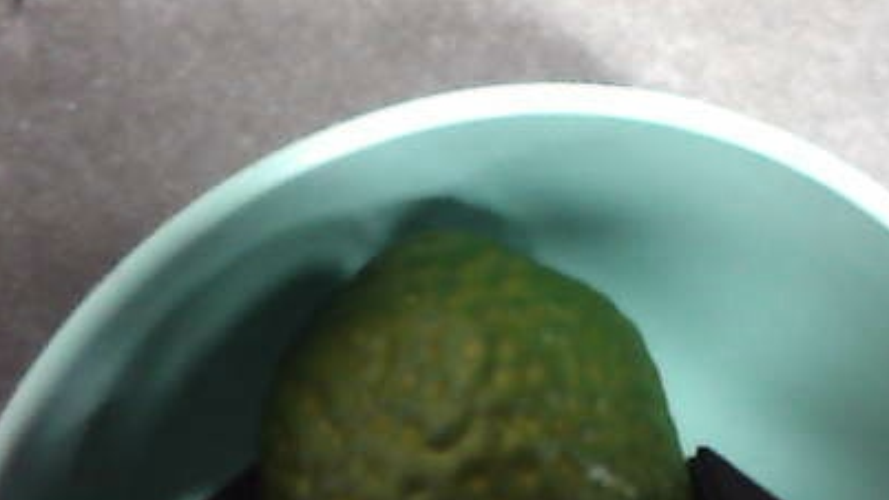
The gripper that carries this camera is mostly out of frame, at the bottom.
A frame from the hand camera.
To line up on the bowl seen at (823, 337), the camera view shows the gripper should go up.
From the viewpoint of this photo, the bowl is 5 inches away.
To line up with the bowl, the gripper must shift right.
